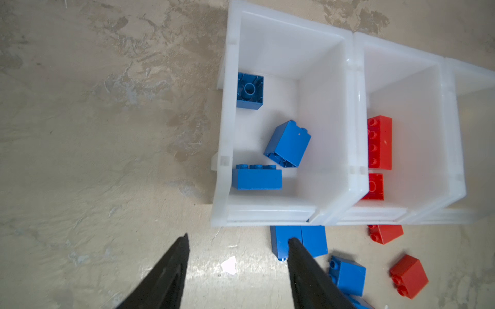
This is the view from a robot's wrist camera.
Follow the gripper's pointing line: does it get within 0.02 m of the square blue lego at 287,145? No
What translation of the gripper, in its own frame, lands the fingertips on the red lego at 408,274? Estimate: 0.223 m right, 0.151 m down and 0.071 m forward.
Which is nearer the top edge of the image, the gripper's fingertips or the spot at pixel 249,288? The gripper's fingertips are closer to the top edge than the spot at pixel 249,288.
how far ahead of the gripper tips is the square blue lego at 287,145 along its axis 0.108 m in the pointing direction.
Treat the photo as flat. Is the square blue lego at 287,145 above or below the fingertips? In the photo, the square blue lego at 287,145 is above the fingertips.
